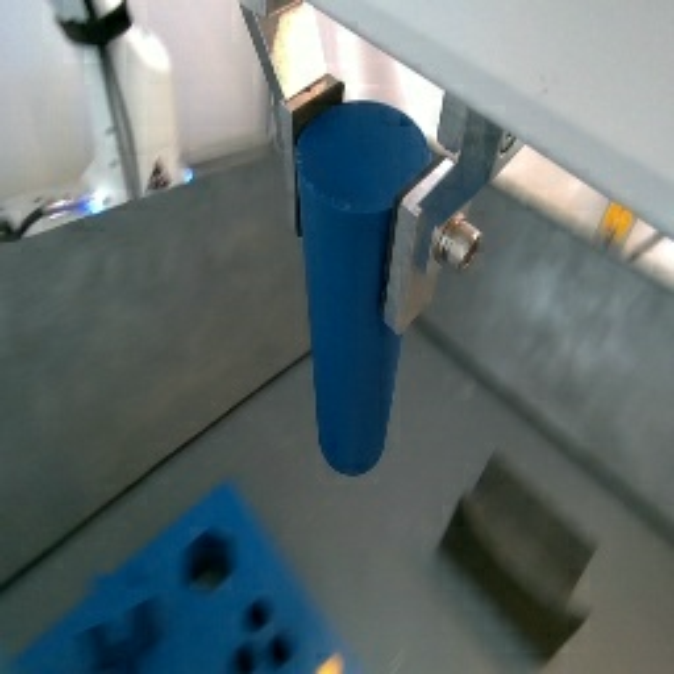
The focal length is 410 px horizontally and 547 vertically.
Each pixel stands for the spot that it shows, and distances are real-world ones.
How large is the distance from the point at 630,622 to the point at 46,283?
629mm

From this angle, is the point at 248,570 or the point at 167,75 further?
the point at 167,75

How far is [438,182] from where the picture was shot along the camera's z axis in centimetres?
10.3

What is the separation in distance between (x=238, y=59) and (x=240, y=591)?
2.988 ft

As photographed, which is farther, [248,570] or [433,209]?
[248,570]

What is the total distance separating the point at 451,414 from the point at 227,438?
0.955ft

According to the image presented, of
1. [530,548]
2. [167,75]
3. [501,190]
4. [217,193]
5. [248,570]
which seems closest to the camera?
[248,570]

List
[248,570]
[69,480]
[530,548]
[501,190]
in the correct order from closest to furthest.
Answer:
[248,570] → [69,480] → [530,548] → [501,190]

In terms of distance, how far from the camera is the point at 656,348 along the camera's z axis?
1.697ft

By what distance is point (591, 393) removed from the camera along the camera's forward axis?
0.536 metres

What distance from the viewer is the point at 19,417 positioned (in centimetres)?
36.7

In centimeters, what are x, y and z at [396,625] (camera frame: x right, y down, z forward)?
(6.3, 20.0, 38.3)

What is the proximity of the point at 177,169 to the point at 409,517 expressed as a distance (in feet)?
1.588

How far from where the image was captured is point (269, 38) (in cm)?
11.6

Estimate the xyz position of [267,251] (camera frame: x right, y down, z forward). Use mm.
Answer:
(-81, -87, 542)

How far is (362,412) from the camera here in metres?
0.181

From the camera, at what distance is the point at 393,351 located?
162mm

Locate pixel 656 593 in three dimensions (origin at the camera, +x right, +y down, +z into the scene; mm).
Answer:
(351, 204, 438)

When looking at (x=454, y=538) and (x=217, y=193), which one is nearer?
(x=454, y=538)

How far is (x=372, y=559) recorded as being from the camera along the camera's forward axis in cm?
41.8

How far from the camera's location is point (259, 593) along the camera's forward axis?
334 mm

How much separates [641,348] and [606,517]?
17.0 cm

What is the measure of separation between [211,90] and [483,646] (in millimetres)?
958
